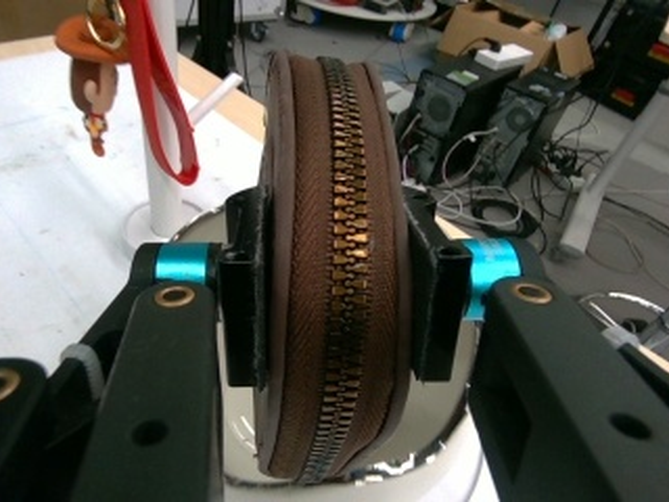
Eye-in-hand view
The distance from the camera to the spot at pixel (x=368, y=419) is 9.2 cm.
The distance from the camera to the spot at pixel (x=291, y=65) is 10.3 cm.
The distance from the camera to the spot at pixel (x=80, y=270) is 26.2 cm.
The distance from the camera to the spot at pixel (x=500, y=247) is 9.4 cm.
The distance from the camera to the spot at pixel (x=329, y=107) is 9.5 cm.
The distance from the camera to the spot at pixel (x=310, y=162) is 8.7 cm.
